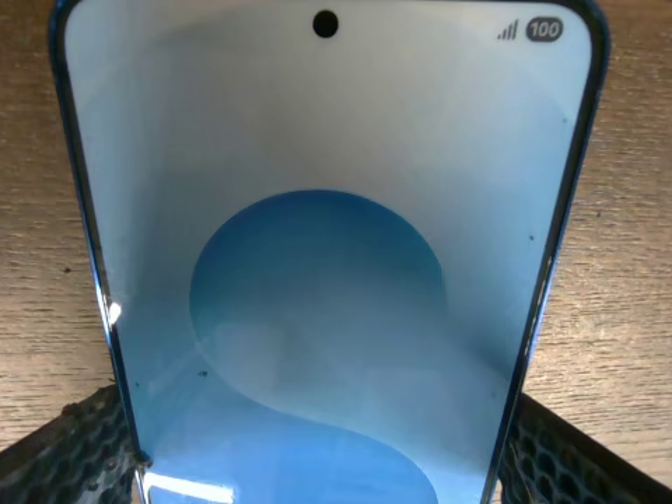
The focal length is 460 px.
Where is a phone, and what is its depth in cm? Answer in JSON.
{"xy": [329, 144], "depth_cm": 6.5}
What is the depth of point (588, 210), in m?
0.125
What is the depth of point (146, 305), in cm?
7.6
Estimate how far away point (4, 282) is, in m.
0.117
